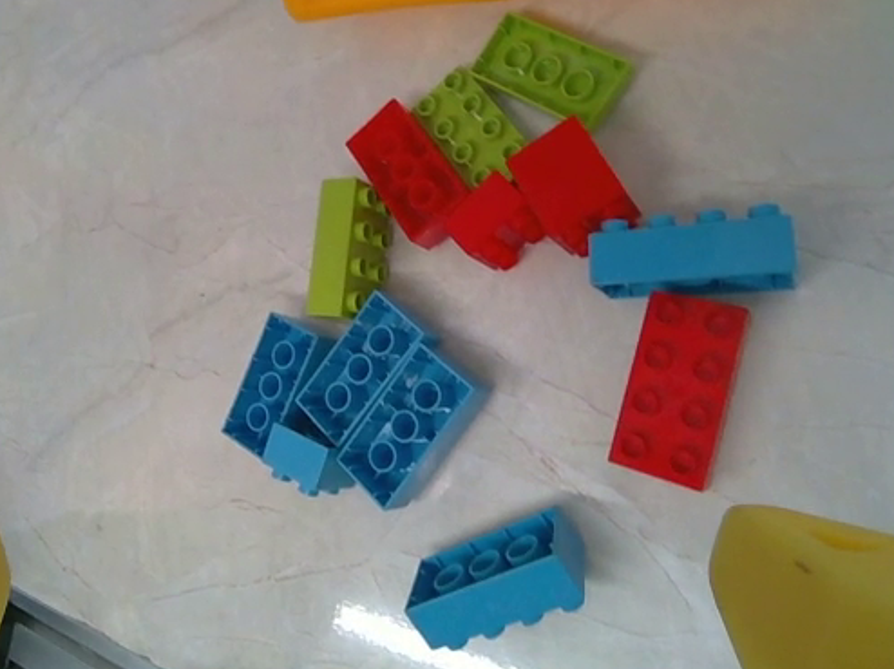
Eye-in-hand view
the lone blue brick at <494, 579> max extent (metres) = 0.068
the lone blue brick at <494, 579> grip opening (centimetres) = 3.6
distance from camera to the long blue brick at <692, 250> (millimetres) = 238
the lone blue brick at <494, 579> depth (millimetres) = 247
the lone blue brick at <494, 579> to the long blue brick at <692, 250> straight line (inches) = 5.2
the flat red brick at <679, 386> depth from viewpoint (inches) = 9.5
